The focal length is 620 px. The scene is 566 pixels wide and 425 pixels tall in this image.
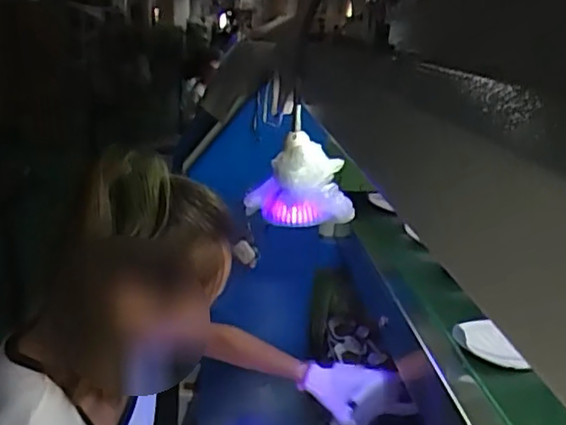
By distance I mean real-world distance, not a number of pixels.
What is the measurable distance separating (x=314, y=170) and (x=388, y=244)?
43.3cm

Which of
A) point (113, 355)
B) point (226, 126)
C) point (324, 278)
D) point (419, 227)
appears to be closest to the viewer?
point (113, 355)

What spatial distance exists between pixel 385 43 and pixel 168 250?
0.339 metres

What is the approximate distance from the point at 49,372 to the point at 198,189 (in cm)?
27.8

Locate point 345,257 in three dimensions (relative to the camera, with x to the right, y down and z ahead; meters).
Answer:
(0.137, 0.099, 1.341)

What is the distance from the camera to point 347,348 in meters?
1.410

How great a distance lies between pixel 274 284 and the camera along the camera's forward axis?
4.822 ft

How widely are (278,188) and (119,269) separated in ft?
0.778

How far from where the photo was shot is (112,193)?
0.755 m

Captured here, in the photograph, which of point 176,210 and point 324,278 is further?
point 324,278

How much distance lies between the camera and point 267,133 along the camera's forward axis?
3.914 ft

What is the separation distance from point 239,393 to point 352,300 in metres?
0.332

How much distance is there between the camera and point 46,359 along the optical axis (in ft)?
2.388

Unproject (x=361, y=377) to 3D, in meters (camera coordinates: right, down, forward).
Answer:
(0.141, 0.294, 1.083)

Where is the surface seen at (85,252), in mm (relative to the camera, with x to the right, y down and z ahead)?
(-240, 50, 764)

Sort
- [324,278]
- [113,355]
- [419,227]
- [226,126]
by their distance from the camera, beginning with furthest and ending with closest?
[324,278] → [226,126] → [419,227] → [113,355]

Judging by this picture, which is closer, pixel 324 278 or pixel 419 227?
pixel 419 227

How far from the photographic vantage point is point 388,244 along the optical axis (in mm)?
1193

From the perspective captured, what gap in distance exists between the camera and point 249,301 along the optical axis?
151.0 centimetres

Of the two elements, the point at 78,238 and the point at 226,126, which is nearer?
the point at 78,238

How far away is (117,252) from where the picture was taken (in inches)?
29.15

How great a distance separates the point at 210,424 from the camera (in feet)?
4.741

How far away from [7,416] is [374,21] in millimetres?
581
